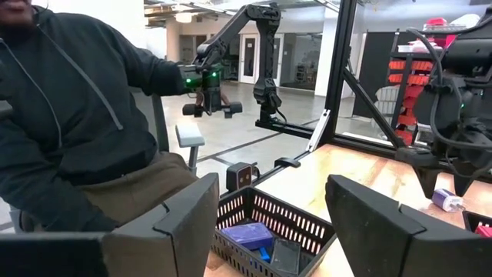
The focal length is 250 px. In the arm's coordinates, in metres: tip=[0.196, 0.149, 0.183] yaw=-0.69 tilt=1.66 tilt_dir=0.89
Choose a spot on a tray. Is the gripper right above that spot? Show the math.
Tray: pixel (248, 206)
Spot straight below the gripper: below the image
Offset right in the image ≈ 0.001 m
Offset up in the image ≈ 0.246 m
Image right, in the arm's axes = (cos(yaw), sin(yaw)) = (cos(-0.69), sin(-0.69)) = (0.771, -0.637)
Image up, in the arm's axes = (-sin(yaw), cos(yaw)) = (0.637, 0.771)
Move = offset right · image right + offset up · image up = 0.001 · (0.771, -0.637) + 0.246 · (0.637, 0.771) = (0.157, 0.189) m
New position = tip + move = (0.196, 0.149) + (0.157, 0.189) = (0.353, 0.338) m
Distance to move = √(0.157² + 0.189²) = 0.246 m
Lined up (within 0.02 m)? 0.246 ≥ 0.02, so no
